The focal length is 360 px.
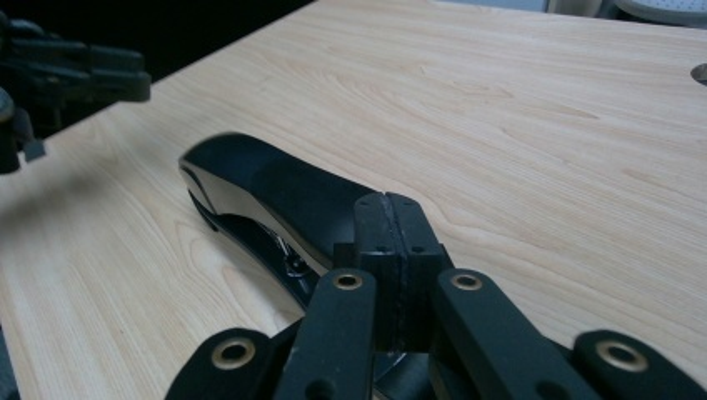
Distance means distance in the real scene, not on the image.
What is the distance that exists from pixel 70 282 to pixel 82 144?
218 millimetres

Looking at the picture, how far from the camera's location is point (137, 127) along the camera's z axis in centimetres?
41.6

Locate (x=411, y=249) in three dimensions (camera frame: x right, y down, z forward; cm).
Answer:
(1.2, 1.0, 7.6)

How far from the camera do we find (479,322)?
5.8 centimetres

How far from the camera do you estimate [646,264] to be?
201 millimetres

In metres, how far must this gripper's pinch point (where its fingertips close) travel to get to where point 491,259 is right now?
0.134

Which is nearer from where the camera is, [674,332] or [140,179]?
[674,332]

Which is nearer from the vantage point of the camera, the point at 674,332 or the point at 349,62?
the point at 674,332

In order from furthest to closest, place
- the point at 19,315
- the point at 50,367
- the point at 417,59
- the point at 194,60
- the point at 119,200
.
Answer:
the point at 194,60 → the point at 417,59 → the point at 119,200 → the point at 19,315 → the point at 50,367

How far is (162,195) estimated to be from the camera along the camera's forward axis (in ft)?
1.043

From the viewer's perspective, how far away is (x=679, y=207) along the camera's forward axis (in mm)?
222

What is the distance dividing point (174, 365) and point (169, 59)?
0.537 meters

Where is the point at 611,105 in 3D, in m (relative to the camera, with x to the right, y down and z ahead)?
(0.216, -0.078, 0.300)

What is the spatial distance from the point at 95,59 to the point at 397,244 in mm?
351

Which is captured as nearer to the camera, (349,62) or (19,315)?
(19,315)

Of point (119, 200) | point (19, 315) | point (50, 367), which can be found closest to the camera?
point (50, 367)

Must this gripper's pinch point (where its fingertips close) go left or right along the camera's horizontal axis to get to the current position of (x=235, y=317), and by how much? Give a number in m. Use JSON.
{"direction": "left", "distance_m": 0.081}

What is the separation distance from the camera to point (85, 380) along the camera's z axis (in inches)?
8.23

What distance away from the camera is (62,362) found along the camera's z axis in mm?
220

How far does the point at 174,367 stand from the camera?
20.6cm

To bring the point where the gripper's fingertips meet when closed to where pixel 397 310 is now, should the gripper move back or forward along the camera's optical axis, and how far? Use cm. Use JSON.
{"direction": "back", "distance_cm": 3.6}

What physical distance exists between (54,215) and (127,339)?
0.591 feet

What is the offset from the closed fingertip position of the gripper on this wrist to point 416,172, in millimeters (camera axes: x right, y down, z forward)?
(41, -28, 172)

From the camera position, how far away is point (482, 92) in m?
0.345

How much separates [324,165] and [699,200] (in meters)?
0.256

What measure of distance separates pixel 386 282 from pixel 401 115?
0.286 metres

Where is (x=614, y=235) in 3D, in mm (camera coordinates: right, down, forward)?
(158, 22, 217)
